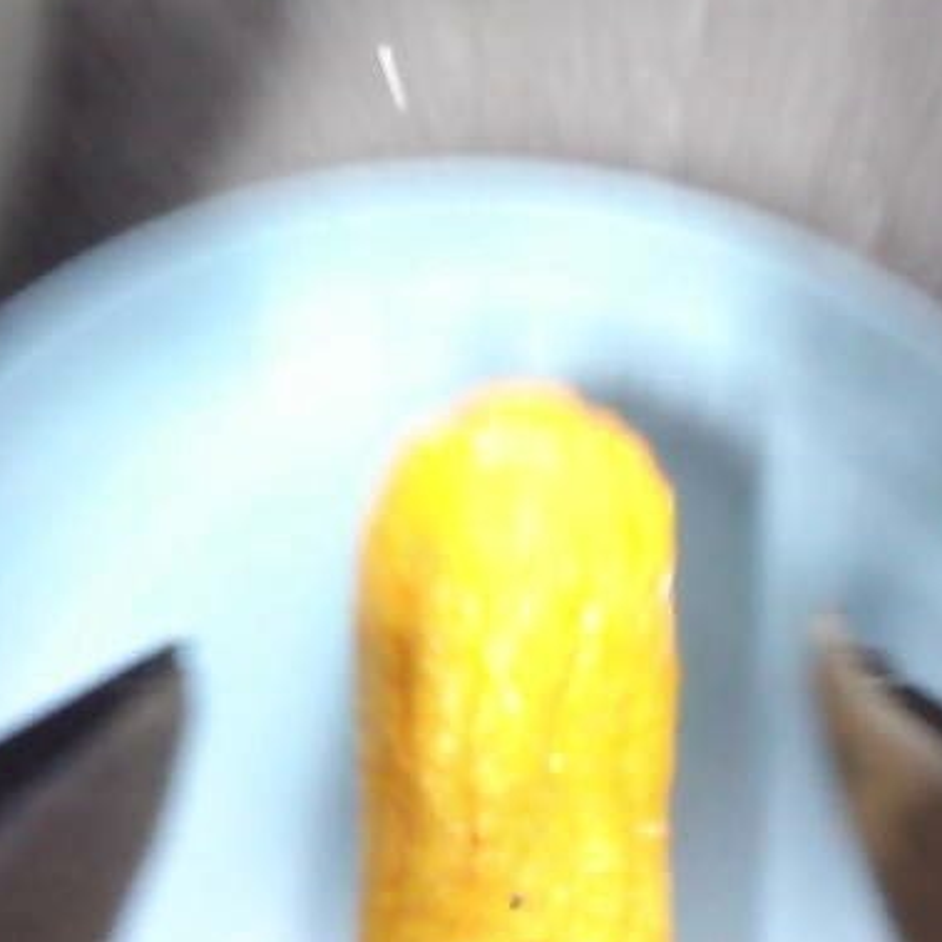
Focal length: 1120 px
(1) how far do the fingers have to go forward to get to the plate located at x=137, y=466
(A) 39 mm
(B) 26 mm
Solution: A
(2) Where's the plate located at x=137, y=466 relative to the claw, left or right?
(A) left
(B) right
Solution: A
